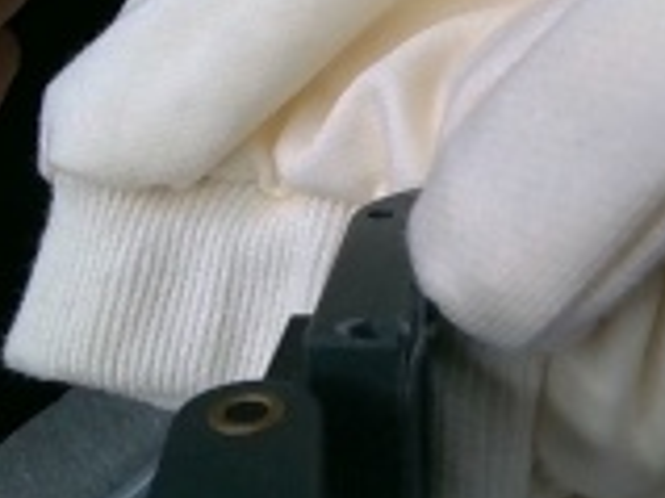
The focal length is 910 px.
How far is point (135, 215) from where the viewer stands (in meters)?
0.119

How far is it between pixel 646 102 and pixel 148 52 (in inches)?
2.55

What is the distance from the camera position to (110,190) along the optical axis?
120mm

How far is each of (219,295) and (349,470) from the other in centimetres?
4.3

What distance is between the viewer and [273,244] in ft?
0.387

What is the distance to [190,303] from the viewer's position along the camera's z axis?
0.117 meters

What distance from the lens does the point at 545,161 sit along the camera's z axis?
0.254 feet

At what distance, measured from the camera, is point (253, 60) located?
0.354 feet

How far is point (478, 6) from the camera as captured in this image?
104mm

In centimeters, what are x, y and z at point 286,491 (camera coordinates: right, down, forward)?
(-0.3, 1.6, 6.4)

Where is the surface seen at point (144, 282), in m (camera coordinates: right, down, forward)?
(-0.022, 0.004, 0.116)

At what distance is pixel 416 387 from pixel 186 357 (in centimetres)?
4.5

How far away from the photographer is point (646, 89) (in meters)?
0.074

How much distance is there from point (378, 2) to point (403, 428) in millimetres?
51

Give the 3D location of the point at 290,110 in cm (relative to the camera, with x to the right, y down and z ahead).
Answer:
(-0.5, -1.8, 12.0)

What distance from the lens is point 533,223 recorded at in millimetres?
77
